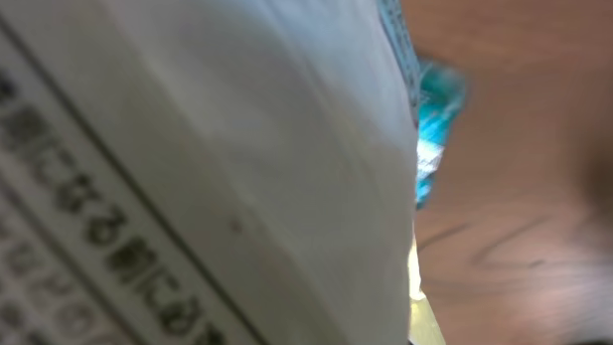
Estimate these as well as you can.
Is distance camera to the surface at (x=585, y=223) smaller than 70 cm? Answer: Yes
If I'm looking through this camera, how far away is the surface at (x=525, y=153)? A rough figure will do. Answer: About 35 cm
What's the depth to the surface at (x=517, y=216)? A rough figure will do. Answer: About 37 cm
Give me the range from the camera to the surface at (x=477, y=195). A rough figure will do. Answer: About 35 cm
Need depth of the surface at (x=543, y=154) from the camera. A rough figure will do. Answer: About 36 cm
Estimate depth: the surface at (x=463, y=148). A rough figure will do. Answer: About 34 cm
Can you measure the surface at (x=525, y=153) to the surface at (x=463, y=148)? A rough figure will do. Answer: About 8 cm
